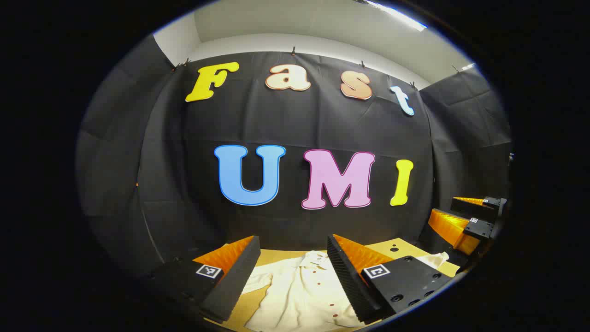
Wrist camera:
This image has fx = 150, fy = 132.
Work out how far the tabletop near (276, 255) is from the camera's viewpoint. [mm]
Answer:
636mm
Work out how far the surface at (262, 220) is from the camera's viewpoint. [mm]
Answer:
661mm
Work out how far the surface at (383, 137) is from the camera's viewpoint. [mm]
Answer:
671mm
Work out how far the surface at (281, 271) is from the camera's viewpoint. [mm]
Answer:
474mm
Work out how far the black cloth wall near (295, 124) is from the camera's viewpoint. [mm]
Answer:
640mm
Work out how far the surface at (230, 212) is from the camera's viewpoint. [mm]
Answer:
650mm
